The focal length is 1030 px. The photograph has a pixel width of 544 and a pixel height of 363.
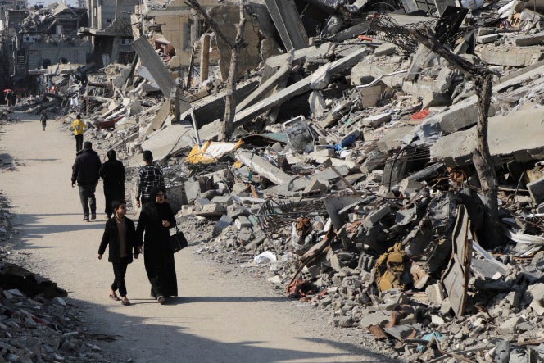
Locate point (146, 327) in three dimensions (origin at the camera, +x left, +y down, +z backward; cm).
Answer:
(117, 136, -948)

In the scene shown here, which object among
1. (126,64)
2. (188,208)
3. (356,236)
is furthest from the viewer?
(126,64)

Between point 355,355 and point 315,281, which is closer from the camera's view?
point 355,355

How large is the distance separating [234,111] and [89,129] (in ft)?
39.4

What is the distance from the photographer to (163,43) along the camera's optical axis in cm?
3530

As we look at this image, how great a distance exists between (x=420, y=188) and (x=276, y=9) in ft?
48.8

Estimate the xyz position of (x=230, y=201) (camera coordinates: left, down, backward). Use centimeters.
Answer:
(60, 29, -1474)

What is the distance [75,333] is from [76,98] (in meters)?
33.5

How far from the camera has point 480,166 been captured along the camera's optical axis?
10.5m

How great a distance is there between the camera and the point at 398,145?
46.8 ft

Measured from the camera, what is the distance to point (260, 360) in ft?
27.9

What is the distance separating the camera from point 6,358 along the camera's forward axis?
782cm

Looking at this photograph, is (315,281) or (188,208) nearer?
(315,281)

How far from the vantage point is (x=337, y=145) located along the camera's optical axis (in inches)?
664

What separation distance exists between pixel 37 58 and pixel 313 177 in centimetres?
5651

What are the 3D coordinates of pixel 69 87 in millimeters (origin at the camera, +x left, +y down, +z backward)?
(9833, -4595, -49551)

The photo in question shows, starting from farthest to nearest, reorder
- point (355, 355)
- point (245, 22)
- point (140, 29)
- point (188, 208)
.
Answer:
point (140, 29), point (245, 22), point (188, 208), point (355, 355)

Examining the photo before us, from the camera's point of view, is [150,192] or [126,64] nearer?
[150,192]

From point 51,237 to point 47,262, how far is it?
5.89ft

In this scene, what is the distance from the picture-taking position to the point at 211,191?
15757mm

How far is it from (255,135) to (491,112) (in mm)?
5837

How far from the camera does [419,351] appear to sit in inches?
347

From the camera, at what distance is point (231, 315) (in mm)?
9869
